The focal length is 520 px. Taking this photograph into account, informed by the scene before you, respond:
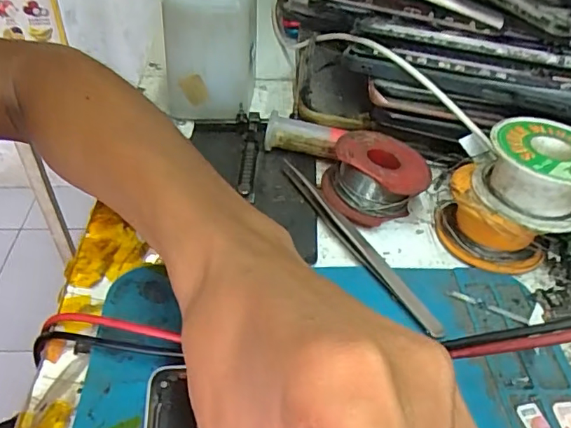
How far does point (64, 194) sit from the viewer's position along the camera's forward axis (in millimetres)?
1669

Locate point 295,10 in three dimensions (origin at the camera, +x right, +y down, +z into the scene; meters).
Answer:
(0.008, -0.173, 0.439)

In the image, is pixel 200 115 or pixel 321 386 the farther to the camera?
pixel 200 115

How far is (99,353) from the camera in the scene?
8.49 inches

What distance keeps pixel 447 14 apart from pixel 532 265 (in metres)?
0.170

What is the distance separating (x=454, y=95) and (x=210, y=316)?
0.726ft

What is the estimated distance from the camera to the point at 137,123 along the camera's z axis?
0.255 metres

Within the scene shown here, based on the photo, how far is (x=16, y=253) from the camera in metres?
1.522

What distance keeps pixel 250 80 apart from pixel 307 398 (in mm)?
274

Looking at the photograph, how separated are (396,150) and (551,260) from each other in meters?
0.093

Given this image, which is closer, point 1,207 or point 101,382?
point 101,382

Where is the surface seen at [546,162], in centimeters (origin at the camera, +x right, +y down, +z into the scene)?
(11.4, -2.3, 23.5)

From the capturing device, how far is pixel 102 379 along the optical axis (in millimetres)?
208

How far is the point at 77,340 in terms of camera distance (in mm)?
216

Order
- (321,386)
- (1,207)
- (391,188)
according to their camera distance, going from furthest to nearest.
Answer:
(1,207)
(391,188)
(321,386)

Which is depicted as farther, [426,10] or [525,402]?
[426,10]

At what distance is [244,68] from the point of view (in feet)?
1.097

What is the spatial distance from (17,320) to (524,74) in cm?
156.0

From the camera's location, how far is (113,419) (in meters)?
0.196

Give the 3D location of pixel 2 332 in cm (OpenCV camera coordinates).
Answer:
(-83.2, 34.8, 149.2)

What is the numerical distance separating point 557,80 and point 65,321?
282 millimetres

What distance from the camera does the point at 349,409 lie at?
0.106 meters

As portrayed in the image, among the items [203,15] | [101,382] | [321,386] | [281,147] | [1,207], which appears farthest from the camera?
[1,207]
